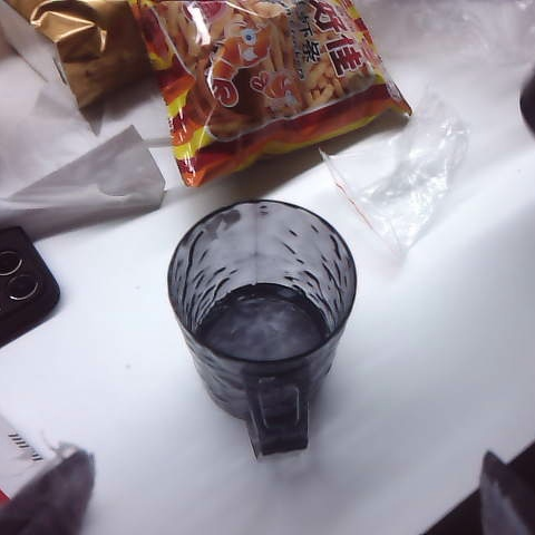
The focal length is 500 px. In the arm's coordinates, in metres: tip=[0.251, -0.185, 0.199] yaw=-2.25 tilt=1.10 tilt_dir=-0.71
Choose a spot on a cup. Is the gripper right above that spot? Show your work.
Cup: pixel (262, 301)
Spot straight below the gripper: below the image
Error right in the image ~ -0.021 m
Error up in the image ~ 0.125 m
Image right, in the arm's axes = (cos(yaw), sin(yaw)) = (cos(-2.25), sin(-2.25)) = (-0.628, -0.778)
Image up, in the arm's axes = (-sin(yaw), cos(yaw)) = (0.778, -0.628)
Move = error right * image right + error up * image up = -0.021 * (-0.628, -0.778) + 0.125 * (0.778, -0.628) = (0.110, -0.062) m
Goal = tip + move = (0.251, -0.185) + (0.110, -0.062) = (0.361, -0.247) m
Distance to move = sqrt(0.110**2 + (-0.062)**2) = 0.126 m
Lined up (within 0.02 m)? 0.126 >= 0.02, so no
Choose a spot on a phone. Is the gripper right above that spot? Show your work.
Phone: pixel (2, 290)
Spot straight below the gripper: below the image
Error right in the image ~ -0.162 m
Error up in the image ~ 0.121 m
Image right, in the arm's axes = (cos(yaw), sin(yaw)) = (cos(-2.25), sin(-2.25)) = (-0.628, -0.778)
Image up, in the arm's axes = (-sin(yaw), cos(yaw)) = (0.778, -0.628)
Move = error right * image right + error up * image up = -0.162 * (-0.628, -0.778) + 0.121 * (0.778, -0.628) = (0.196, 0.050) m
Goal = tip + move = (0.251, -0.185) + (0.196, 0.050) = (0.447, -0.135) m
Distance to move = sqrt(0.196**2 + 0.050**2) = 0.202 m
Lined up (within 0.02 m)? 0.202 >= 0.02, so no
